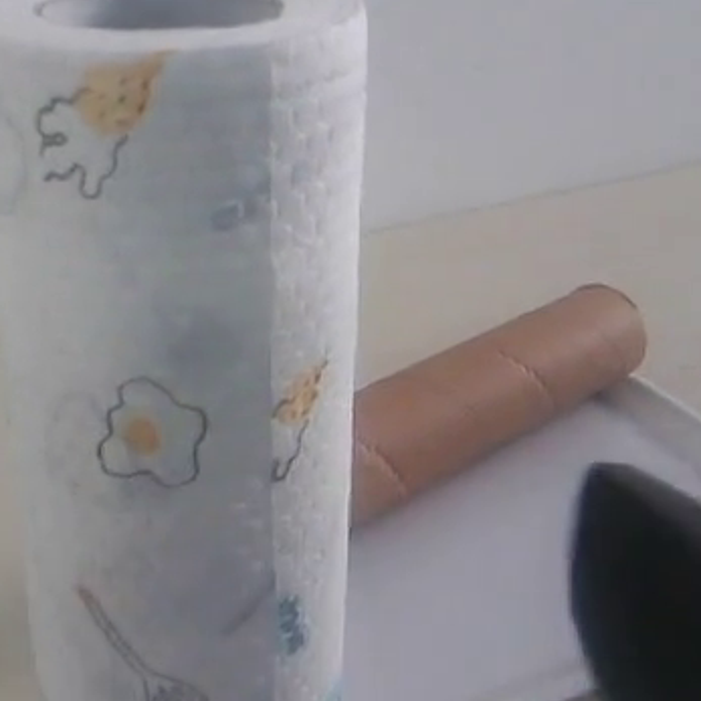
Input: Asked to hand over the right-hand one of the two as seen in the picture, which would you give, the roll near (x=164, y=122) or the cardboard tube?
A: the roll
B: the cardboard tube
Output: B: the cardboard tube
Input: If I exchange the positions of the roll and the cardboard tube, which way does the cardboard tube travel in this photo, right or left?
A: right
B: left
Output: B: left
Input: If y coordinates were measured upward from the bottom edge of the photo, which of the cardboard tube or the roll would have the smaller y?
A: the roll
B: the cardboard tube
Output: B: the cardboard tube
